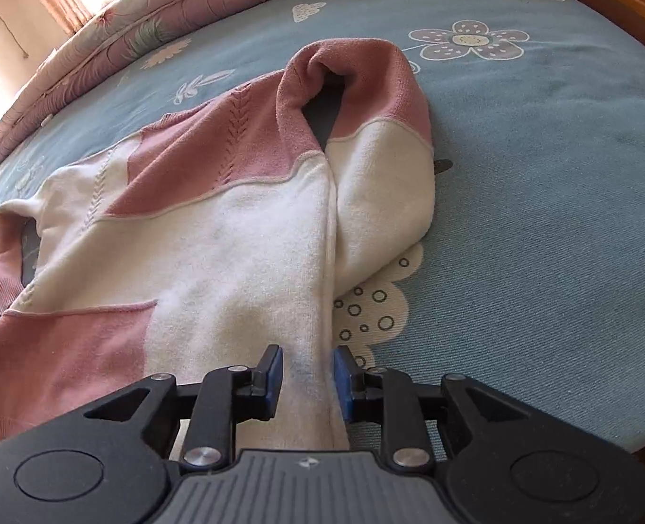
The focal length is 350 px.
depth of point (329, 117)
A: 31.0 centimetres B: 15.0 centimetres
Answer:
A: 31.0 centimetres
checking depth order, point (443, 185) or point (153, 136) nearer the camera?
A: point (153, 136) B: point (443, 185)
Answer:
B: point (443, 185)
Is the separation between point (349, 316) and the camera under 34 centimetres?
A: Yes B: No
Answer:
A: Yes
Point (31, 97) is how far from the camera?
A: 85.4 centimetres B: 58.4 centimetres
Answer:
A: 85.4 centimetres
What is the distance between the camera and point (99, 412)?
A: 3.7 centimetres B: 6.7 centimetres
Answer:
B: 6.7 centimetres
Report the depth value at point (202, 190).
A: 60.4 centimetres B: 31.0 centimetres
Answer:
B: 31.0 centimetres
